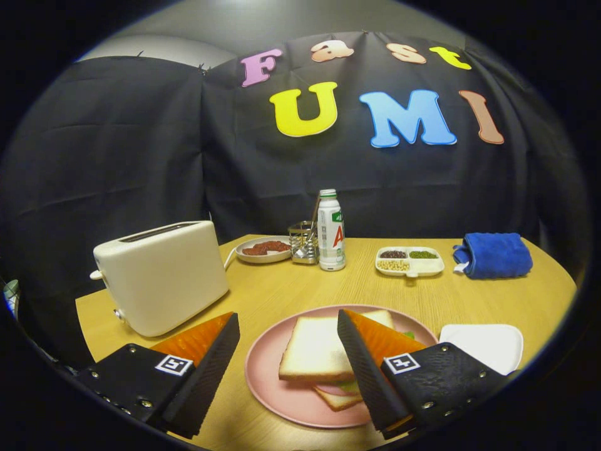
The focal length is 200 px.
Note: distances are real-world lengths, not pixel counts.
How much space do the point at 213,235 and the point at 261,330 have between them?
198 millimetres

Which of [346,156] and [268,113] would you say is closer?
[346,156]

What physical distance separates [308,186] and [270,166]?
19.2 cm

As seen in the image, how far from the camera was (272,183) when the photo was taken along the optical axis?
0.813 metres

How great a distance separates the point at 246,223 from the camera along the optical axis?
2.949 ft

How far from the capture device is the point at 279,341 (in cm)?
20.8

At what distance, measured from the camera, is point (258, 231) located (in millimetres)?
887

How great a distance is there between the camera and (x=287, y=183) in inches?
31.09

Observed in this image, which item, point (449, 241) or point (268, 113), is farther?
point (268, 113)

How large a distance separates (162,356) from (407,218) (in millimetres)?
751

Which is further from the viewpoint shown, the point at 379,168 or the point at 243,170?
the point at 243,170

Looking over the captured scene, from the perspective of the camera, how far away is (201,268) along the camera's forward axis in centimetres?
29.8

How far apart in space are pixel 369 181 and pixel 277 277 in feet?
1.622

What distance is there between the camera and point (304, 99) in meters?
0.693

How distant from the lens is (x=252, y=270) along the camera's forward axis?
49.1 centimetres

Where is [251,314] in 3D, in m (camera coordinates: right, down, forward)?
(-0.079, 0.165, 0.291)

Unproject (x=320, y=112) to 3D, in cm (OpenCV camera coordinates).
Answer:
(8.7, -52.1, 68.5)
